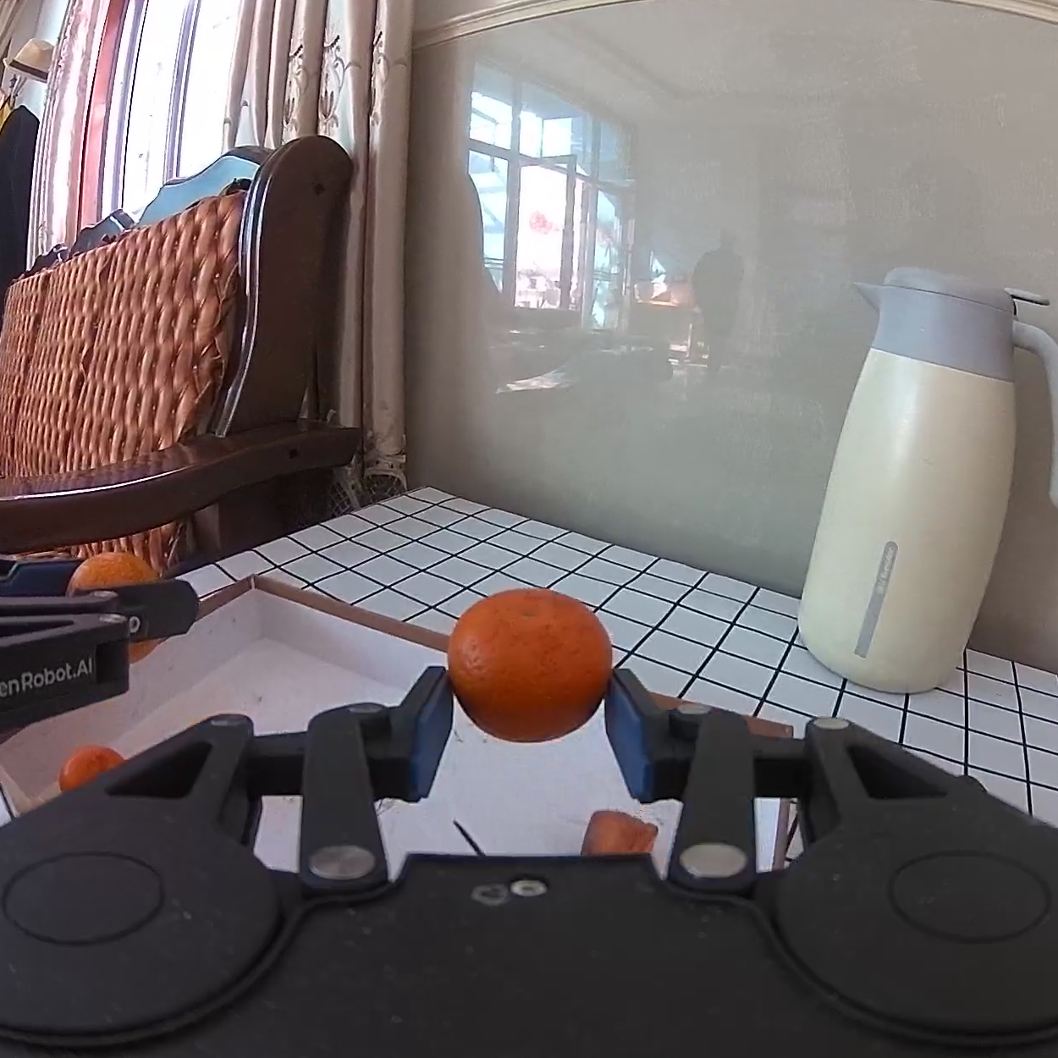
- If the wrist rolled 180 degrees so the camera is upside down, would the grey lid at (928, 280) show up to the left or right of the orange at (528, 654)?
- left
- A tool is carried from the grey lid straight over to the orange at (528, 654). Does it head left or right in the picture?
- left
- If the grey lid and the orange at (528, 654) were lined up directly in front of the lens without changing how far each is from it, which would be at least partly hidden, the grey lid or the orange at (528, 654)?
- the grey lid
